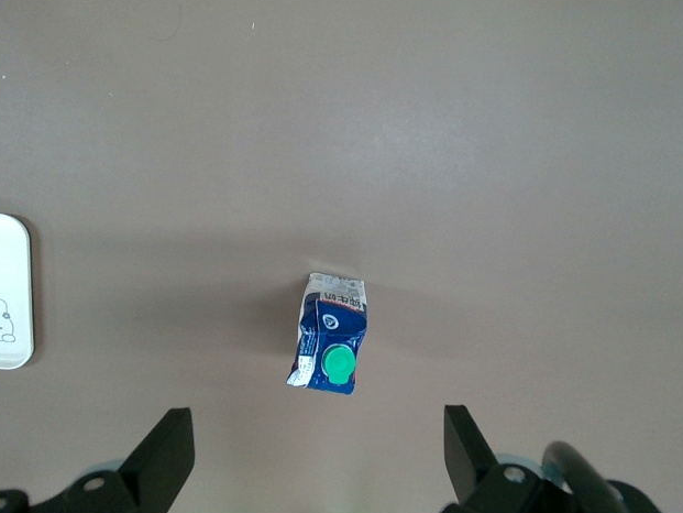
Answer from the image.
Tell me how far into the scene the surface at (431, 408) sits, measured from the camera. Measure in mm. Looks like 632 mm.
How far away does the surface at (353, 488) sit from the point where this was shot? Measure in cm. Approximately 65 cm.
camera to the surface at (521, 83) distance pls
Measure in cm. Approximately 56 cm.
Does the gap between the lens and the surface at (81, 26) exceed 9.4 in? Yes
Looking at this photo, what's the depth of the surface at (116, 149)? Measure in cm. About 57 cm from the camera.
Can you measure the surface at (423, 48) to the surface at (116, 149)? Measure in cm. 43 cm or so.
